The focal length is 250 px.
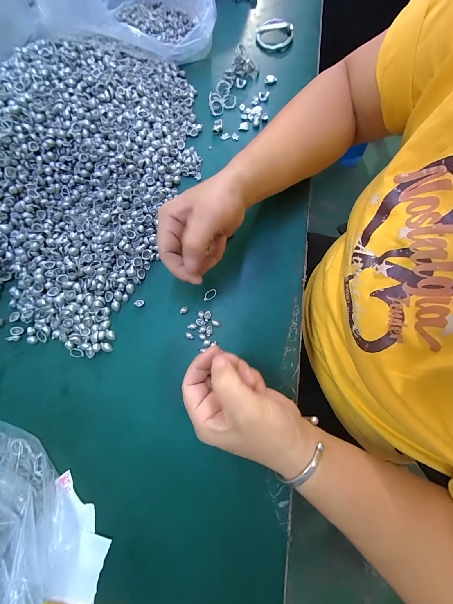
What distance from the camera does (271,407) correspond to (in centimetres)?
18.2

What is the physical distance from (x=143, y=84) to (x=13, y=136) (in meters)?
0.18

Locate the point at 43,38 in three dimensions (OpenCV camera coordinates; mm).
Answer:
(-248, -357, 319)

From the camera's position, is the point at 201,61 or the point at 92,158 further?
the point at 201,61

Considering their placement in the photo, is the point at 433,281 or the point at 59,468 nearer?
the point at 433,281

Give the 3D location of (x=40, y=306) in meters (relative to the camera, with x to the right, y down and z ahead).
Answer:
(-0.212, 0.005, 0.276)

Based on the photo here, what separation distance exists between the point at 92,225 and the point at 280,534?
1.277 ft

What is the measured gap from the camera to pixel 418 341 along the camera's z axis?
0.566ft

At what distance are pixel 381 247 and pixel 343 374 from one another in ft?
0.47

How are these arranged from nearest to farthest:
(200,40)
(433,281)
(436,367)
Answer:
(436,367)
(433,281)
(200,40)

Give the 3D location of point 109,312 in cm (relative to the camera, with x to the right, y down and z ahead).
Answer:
(-13.7, 1.1, 28.6)

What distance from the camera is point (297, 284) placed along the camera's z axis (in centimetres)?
29.2

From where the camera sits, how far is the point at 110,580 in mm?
224

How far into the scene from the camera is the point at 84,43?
0.32 metres

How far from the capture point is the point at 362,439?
1.114ft

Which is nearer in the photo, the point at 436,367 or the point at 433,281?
the point at 436,367

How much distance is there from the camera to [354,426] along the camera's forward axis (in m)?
0.34

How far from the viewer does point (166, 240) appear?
21.9cm

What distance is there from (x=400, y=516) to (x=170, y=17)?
2.190ft

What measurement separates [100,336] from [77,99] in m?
0.31

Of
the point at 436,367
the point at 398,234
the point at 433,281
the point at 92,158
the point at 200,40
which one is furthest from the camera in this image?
the point at 200,40

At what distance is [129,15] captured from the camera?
0.36 meters

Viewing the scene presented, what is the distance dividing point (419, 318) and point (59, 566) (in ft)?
1.19
